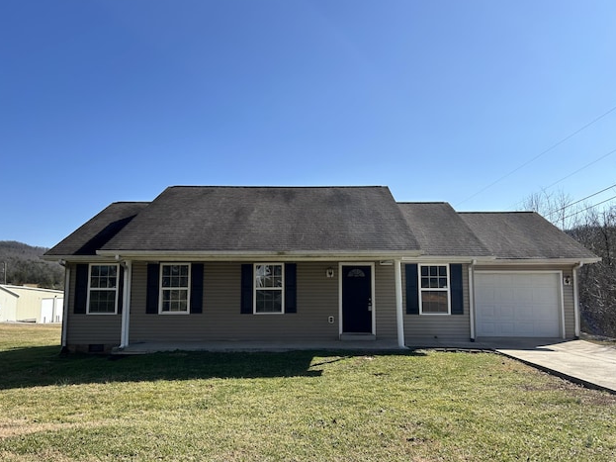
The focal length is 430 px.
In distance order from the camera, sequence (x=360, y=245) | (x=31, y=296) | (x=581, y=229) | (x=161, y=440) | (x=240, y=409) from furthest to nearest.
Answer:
(x=31, y=296), (x=581, y=229), (x=360, y=245), (x=240, y=409), (x=161, y=440)

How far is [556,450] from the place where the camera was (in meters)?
4.18

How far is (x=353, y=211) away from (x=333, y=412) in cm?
761

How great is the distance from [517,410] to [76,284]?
10.9 metres

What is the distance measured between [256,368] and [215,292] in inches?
146

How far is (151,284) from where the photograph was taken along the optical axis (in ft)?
37.6

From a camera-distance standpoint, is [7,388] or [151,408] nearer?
[151,408]

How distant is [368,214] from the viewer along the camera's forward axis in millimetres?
12207

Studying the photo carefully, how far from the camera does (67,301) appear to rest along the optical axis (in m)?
11.6

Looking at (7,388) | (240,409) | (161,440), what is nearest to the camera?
(161,440)

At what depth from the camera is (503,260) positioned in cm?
1228

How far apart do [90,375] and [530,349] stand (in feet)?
32.1

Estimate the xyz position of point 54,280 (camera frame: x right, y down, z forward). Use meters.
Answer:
(-40.39, 7.90, 69.11)

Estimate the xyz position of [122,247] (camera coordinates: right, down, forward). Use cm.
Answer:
(-440, 40, 1025)

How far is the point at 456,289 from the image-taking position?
11774 millimetres

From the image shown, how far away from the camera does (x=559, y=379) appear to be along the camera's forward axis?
286 inches

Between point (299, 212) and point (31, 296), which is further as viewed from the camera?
point (31, 296)

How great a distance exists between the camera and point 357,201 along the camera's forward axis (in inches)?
520

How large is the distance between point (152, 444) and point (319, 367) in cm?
436

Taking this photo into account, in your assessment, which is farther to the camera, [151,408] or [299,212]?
[299,212]

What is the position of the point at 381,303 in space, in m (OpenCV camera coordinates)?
(1.97, 1.95, 11.60)

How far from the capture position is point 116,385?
7.18 m

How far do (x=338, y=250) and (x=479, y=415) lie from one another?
525cm
